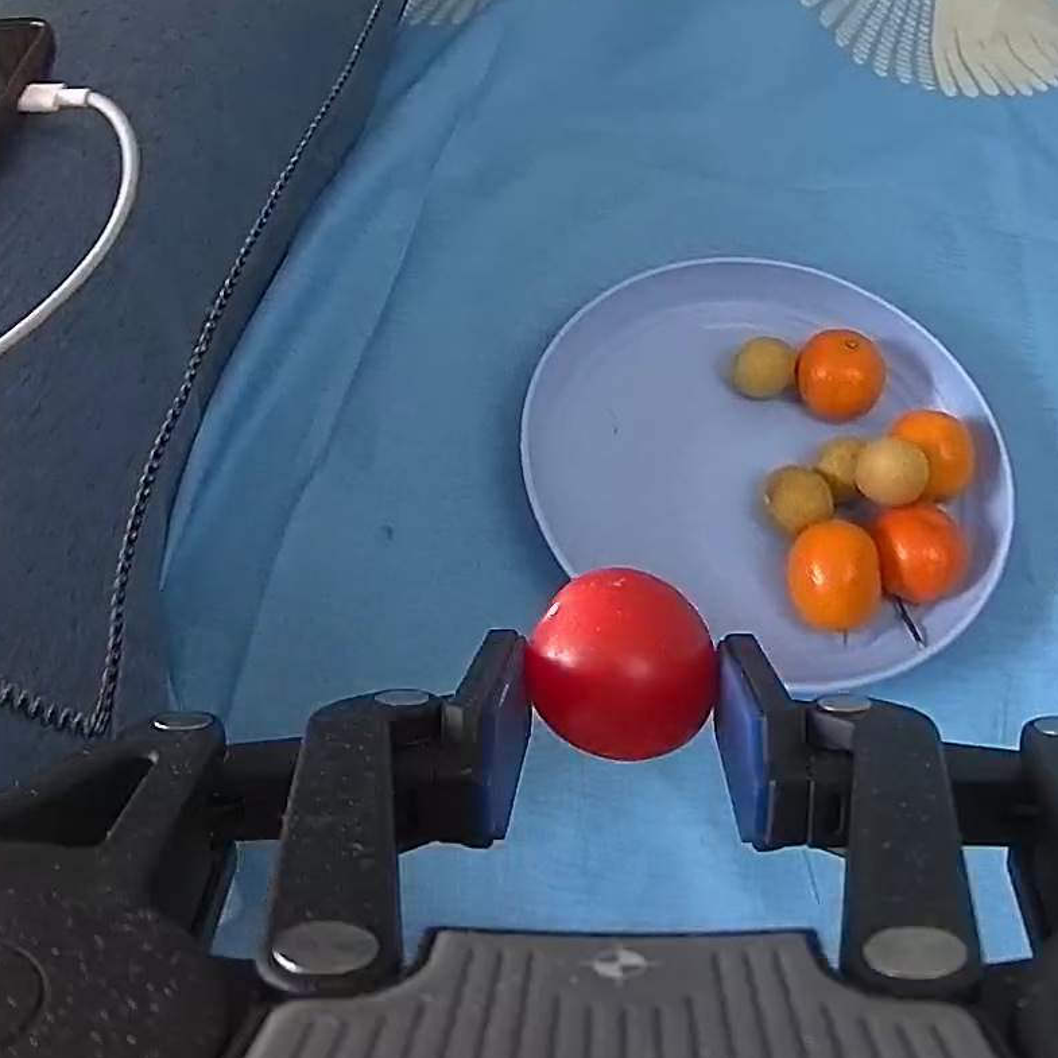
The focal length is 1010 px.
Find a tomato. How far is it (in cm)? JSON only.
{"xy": [619, 661], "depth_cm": 13.3}
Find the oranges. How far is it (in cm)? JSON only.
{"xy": [841, 375], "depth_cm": 39.4}
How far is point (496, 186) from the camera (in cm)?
46.9
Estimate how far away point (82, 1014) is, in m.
0.048
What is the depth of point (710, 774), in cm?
32.3
